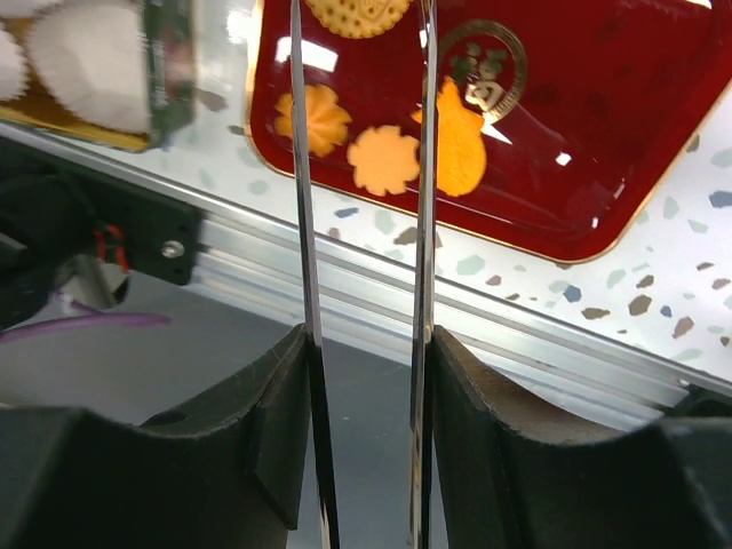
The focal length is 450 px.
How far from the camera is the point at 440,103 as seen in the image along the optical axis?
25.0 centimetres

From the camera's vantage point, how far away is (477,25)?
234 mm

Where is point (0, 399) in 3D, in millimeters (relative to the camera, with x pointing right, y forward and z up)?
(-404, 479, -127)

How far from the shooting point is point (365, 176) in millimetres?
276

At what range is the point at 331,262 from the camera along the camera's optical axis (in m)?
0.33

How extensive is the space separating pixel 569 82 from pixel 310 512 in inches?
19.94

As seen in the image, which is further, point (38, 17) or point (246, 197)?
point (246, 197)

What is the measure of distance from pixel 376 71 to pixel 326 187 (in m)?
0.07

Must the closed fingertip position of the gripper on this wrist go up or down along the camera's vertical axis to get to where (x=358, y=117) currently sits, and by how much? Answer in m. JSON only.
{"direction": "up", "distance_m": 0.116}

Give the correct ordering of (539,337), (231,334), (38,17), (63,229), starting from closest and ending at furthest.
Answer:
(38,17), (63,229), (539,337), (231,334)

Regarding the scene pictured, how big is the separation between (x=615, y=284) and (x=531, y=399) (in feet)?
0.89

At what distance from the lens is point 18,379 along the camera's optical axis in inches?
17.95

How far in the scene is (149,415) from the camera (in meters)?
0.46

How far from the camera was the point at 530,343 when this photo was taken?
14.04 inches

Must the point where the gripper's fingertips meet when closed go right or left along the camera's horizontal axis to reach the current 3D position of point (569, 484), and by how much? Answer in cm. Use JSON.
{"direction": "right", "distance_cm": 2.2}

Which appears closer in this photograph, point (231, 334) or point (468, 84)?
point (468, 84)

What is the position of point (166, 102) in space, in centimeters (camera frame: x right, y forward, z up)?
(-11.3, 24.2, 9.7)

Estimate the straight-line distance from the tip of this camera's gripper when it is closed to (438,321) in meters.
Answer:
0.21

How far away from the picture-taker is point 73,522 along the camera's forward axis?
3.4cm

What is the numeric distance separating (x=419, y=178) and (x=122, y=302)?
0.28m

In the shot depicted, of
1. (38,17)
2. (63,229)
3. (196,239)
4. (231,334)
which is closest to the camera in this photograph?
(38,17)

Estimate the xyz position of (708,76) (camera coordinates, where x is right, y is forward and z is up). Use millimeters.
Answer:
(173, 231, 107)

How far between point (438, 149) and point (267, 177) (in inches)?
4.62

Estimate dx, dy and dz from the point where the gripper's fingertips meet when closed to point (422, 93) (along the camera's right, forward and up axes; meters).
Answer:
(0.028, 0.102, 0.124)

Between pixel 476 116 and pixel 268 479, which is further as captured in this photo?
pixel 476 116

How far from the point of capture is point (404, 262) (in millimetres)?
327

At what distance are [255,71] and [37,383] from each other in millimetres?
416
